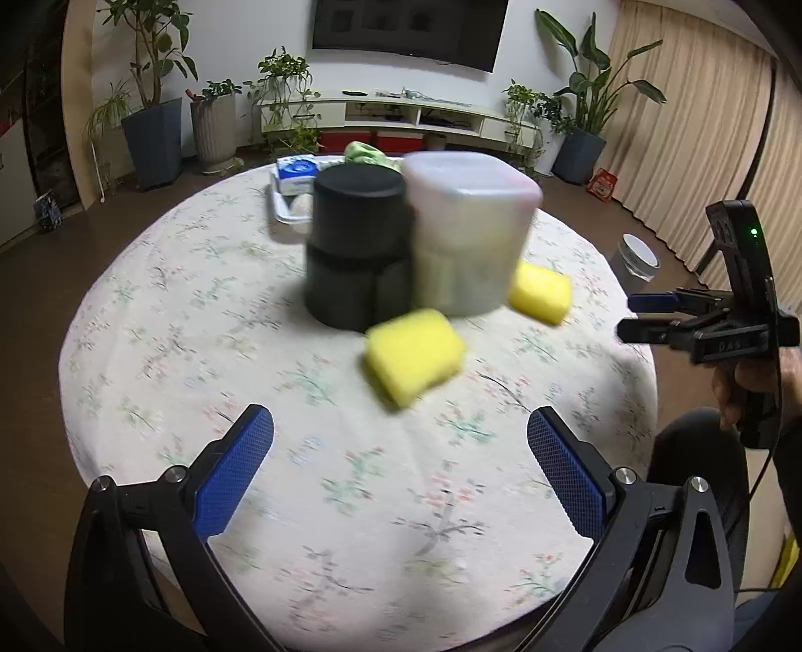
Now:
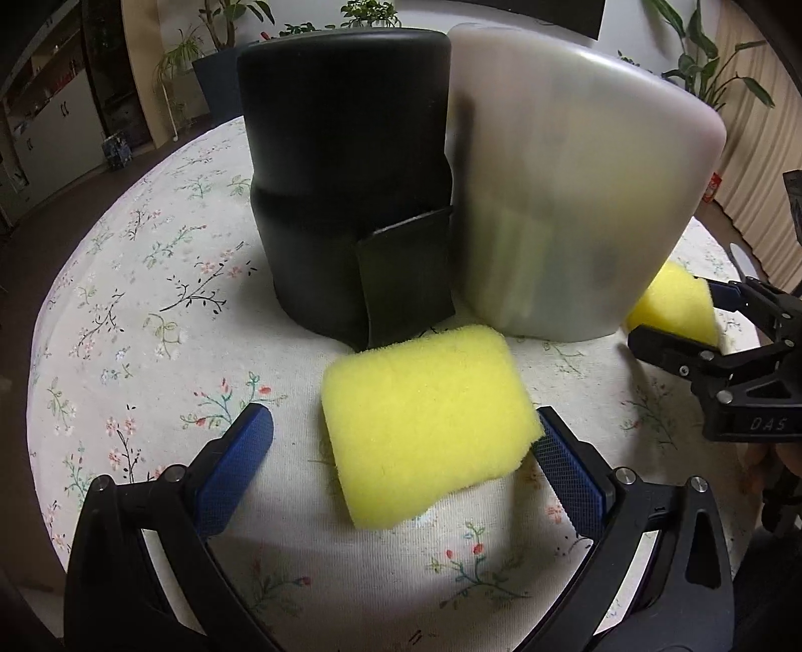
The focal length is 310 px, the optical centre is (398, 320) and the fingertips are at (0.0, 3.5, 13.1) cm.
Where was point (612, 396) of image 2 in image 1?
[505, 338]
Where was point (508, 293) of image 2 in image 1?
[438, 294]
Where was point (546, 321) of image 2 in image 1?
[460, 306]
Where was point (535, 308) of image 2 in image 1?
[453, 300]
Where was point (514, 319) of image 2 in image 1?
[443, 307]
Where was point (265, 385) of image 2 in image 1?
[325, 359]
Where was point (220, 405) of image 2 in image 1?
[300, 375]
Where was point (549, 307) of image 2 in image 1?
[459, 297]
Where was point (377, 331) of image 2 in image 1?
[380, 319]
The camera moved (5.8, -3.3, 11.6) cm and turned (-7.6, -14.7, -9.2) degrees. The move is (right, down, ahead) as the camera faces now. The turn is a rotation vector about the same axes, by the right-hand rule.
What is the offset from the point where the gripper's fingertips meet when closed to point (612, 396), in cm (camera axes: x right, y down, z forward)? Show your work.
In image 1: (505, 338)
Lens distortion: too large to triangulate
Estimated depth ≈ 11.7 cm
Right of the camera ≈ 10.0 cm
Down from the camera ≈ 3.6 cm
Offset = (right, down, depth) - fingertips = (10.0, 3.6, 11.7) - (0.0, 3.5, 13.1) = (10.0, 0.1, -1.4) cm
Would closing now pinch that exact spot? no
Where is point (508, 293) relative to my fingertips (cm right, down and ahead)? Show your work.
In image 1: (438, 294)
Lens distortion: small
Without the rotation = (438, 294) rotated by (7.6, 14.7, 9.2) degrees = (533, 263)
Parallax in y = 263 - 293 = -30 px
Pixels from centre = 263 - 320 = -57 px
Depth = (focal length * move down - pixels from centre * move ahead) / parallax = (310 * (-3.3) - (-57) * 11.6) / (-30) = (-1023 - (-661.2)) / (-30) = -361.8 / (-30) = 12.1 cm
Right of the camera ≈ 4.5 cm
Down from the camera ≈ -1.1 cm
Offset = (right, down, depth) - fingertips = (4.5, -1.1, 12.1) - (0.0, 3.5, 13.1) = (4.5, -4.6, -1.0) cm
Would closing now pinch that exact spot? no
